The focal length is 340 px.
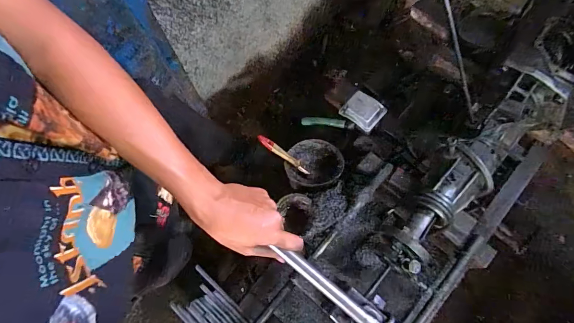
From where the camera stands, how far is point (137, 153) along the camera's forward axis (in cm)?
36.1

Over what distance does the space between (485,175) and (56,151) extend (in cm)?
61.7

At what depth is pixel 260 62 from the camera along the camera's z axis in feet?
4.529

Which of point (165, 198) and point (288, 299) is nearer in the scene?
point (165, 198)

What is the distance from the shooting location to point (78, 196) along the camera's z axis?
1.015 ft

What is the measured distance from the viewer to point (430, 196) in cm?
58.4

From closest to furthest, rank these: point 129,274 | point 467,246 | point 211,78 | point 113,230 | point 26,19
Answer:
point 26,19 → point 113,230 → point 129,274 → point 467,246 → point 211,78

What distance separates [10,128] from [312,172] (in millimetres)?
584

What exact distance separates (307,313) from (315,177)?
280mm

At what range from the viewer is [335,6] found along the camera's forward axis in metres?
1.389

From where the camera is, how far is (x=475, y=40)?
0.804 metres

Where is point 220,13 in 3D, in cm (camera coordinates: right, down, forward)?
(-19.9, -44.2, 101.3)

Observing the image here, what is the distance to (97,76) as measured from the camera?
32.1cm

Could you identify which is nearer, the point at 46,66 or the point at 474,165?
the point at 46,66

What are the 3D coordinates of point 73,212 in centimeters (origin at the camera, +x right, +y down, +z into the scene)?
(-19.1, 4.6, 30.3)

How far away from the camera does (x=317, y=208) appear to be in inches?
25.79

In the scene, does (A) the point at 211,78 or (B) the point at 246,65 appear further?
(B) the point at 246,65

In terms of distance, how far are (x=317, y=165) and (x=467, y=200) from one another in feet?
1.006

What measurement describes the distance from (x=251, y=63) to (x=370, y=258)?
36.33 inches

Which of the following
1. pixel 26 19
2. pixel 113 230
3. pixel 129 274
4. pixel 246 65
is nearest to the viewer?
pixel 26 19

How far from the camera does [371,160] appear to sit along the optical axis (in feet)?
2.223

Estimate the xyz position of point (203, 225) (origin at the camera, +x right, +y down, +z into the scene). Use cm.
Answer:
(-9.8, 7.5, 39.9)

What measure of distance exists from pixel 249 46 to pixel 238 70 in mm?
107
